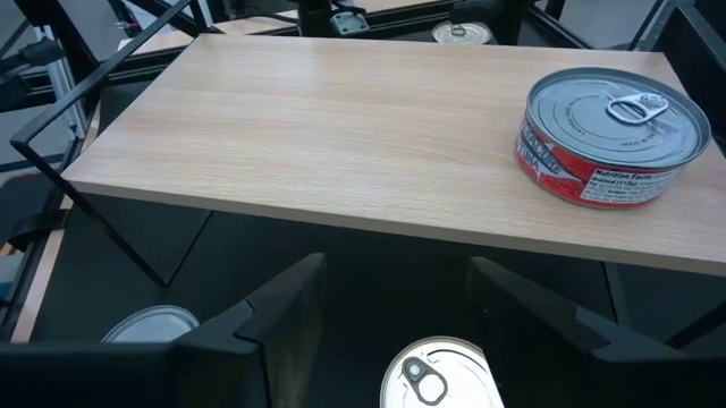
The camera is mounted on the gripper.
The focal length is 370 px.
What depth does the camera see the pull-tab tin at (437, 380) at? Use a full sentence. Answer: Looking through the camera, the pull-tab tin at (437, 380) is about 24.4 centimetres away.
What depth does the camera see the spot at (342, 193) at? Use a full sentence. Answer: Looking through the camera, the spot at (342, 193) is about 21.0 centimetres away.
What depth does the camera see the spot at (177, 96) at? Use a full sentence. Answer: Looking through the camera, the spot at (177, 96) is about 28.3 centimetres away.
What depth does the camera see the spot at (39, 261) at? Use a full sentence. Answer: Looking through the camera, the spot at (39, 261) is about 37.3 centimetres away.
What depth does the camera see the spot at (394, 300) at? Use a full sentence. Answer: Looking through the camera, the spot at (394, 300) is about 32.3 centimetres away.
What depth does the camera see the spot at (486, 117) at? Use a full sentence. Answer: Looking through the camera, the spot at (486, 117) is about 24.5 centimetres away.
